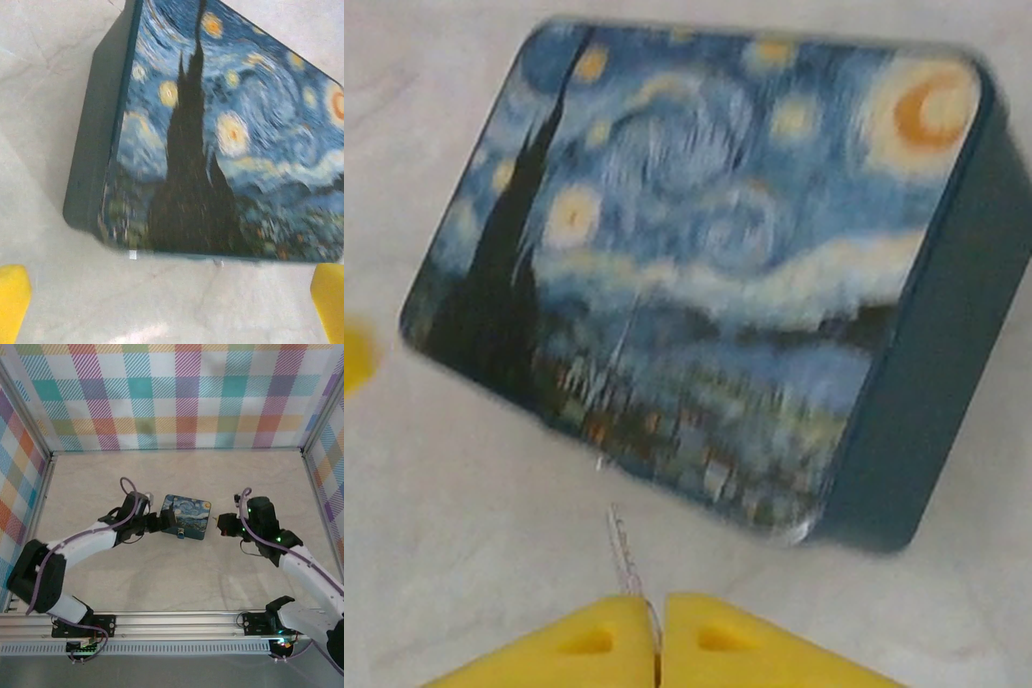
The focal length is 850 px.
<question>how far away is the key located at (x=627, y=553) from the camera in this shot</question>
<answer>302mm</answer>
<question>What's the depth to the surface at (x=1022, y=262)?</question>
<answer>256mm</answer>
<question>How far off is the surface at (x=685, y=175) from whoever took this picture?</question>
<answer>242mm</answer>
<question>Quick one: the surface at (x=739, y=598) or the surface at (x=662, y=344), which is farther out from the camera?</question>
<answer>the surface at (x=739, y=598)</answer>
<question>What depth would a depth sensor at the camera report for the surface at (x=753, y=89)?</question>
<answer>238mm</answer>
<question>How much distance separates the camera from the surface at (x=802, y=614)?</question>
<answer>268mm</answer>
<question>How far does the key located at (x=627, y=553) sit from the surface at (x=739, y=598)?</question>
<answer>45mm</answer>
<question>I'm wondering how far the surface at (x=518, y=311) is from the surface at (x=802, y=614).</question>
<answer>129mm</answer>
